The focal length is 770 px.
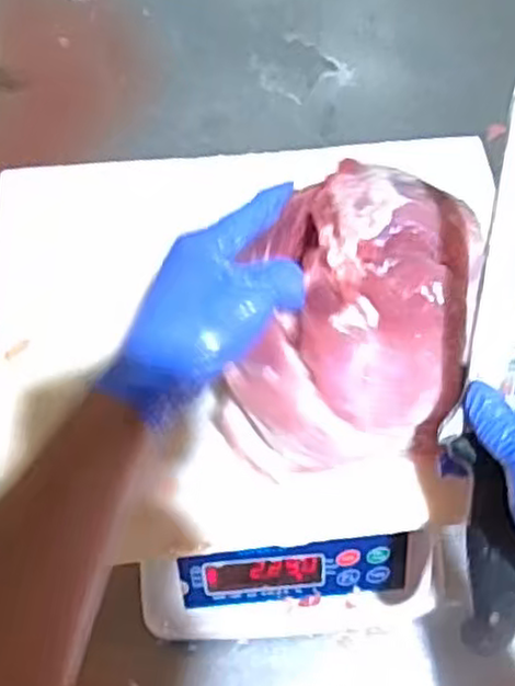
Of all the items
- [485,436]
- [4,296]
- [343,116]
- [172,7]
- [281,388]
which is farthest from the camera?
[172,7]

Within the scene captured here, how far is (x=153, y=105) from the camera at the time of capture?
2.932 ft

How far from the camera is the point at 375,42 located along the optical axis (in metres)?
0.940

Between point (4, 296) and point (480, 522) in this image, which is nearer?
point (480, 522)

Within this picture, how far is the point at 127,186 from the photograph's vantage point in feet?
1.957

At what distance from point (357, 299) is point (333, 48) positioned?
1.994 feet

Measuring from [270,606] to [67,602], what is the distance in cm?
27.2

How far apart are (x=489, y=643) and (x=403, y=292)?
20.4 centimetres

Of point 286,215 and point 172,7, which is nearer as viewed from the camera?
point 286,215

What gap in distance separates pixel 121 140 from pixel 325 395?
54.8 centimetres

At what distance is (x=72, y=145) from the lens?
2.839ft

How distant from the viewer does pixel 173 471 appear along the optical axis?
0.476 metres

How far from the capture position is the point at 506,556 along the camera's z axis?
0.399m

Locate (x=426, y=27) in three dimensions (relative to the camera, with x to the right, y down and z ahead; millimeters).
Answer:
(203, -372, 952)

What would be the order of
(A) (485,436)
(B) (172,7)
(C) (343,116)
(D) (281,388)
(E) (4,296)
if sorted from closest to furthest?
(A) (485,436) < (D) (281,388) < (E) (4,296) < (C) (343,116) < (B) (172,7)

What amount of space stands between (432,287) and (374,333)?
49 millimetres

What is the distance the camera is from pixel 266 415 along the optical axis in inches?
17.12

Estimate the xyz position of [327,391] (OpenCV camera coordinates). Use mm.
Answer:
(38, 26, 416)

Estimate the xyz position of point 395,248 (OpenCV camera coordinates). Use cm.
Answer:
(7.7, -5.3, 43.8)

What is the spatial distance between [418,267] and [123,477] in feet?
0.645

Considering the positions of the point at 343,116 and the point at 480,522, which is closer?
the point at 480,522

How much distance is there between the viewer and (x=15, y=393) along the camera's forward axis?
0.510 metres

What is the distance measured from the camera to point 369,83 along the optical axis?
89.7 cm
